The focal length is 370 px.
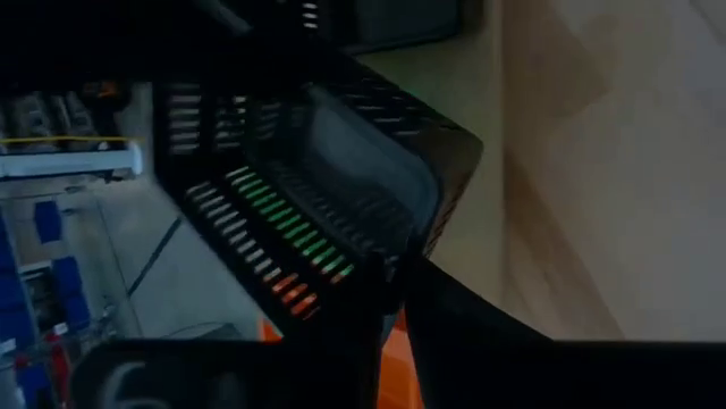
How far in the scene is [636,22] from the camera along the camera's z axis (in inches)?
7.79

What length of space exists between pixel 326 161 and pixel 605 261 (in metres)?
0.185

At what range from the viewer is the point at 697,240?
7.71 inches

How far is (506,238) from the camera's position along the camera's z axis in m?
0.267

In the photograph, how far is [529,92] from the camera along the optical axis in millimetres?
240

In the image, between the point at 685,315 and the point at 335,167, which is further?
the point at 685,315

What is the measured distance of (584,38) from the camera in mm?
215

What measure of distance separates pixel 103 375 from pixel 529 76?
0.866 ft

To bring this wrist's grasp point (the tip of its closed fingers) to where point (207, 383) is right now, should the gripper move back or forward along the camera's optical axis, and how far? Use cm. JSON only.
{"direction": "back", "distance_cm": 7.5}

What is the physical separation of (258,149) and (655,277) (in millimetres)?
233

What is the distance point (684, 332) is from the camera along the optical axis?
206 mm

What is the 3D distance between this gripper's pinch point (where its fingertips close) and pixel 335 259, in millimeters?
61

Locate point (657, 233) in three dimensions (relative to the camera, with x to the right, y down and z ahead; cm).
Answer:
(16.6, 1.4, 20.7)

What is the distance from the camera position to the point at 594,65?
21.4 cm

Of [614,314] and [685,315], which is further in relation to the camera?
[614,314]

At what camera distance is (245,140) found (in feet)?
0.582

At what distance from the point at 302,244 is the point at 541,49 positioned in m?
0.194

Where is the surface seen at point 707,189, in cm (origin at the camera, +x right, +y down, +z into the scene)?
(17.9, -1.0, 19.0)

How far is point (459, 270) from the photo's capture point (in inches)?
9.62

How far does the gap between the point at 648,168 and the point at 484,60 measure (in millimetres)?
110

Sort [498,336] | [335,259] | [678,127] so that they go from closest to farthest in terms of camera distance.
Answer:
[498,336] → [335,259] → [678,127]

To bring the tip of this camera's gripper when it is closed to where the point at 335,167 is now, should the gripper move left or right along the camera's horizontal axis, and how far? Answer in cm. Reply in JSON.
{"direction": "left", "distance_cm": 2.4}

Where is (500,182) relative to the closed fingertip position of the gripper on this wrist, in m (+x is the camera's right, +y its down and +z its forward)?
(0.071, -0.035, 0.111)

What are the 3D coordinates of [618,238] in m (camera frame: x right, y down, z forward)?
(0.153, 0.018, 0.220)

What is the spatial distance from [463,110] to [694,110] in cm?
11.7

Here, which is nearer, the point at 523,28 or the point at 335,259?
the point at 335,259

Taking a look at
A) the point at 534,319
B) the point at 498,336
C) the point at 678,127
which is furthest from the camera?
the point at 534,319
